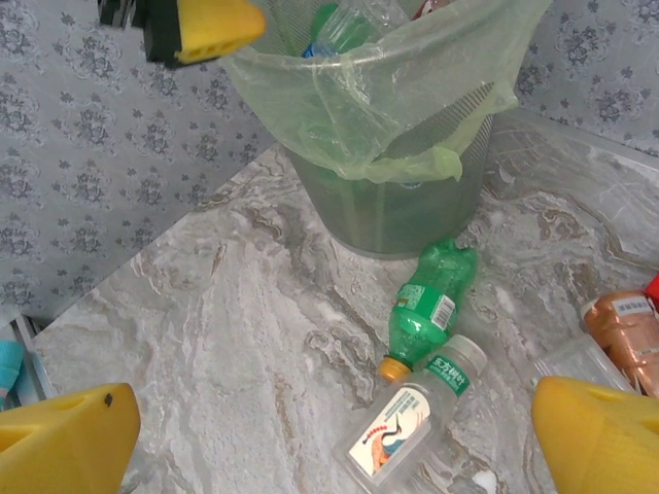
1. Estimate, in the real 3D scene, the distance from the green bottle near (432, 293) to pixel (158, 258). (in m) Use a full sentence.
The real-world distance between the green bottle near (432, 293) and pixel (158, 258) is approximately 0.405 meters.
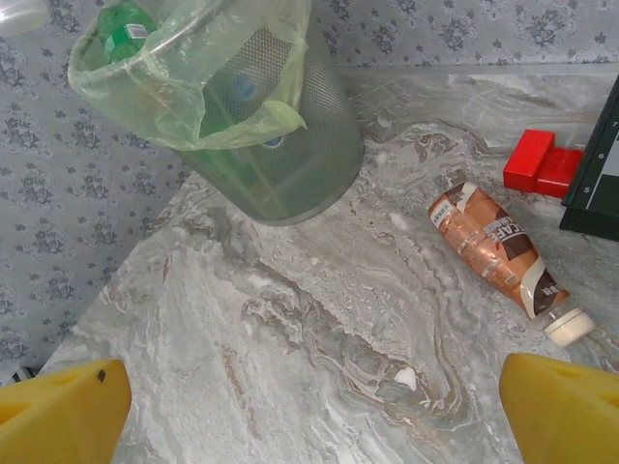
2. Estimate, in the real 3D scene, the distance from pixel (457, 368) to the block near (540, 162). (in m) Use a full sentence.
The real-world distance between pixel (457, 368) and the block near (540, 162) is approximately 0.221 meters.
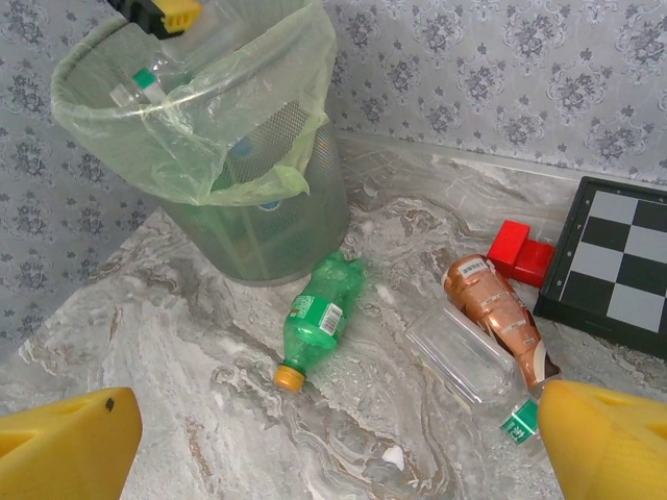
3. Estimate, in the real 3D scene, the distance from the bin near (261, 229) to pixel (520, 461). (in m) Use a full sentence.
The real-world distance between the bin near (261, 229) and pixel (520, 461) is approximately 0.331 meters.
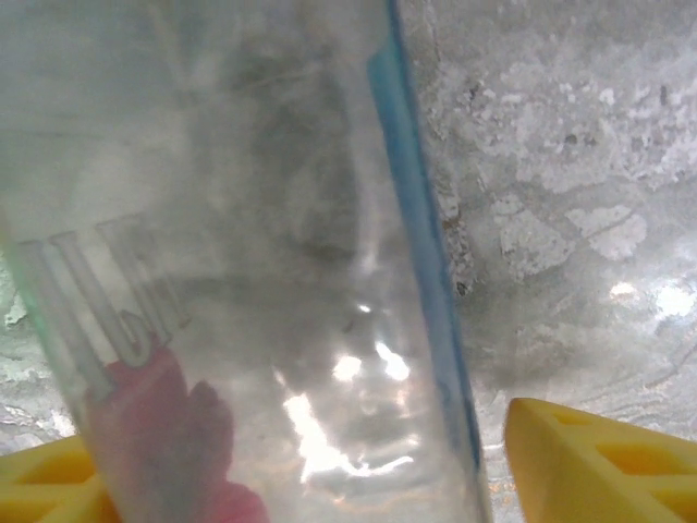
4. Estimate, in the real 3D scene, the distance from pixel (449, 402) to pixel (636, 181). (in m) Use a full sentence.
The real-world distance between pixel (449, 402) and pixel (636, 181) is approximately 0.065 meters.
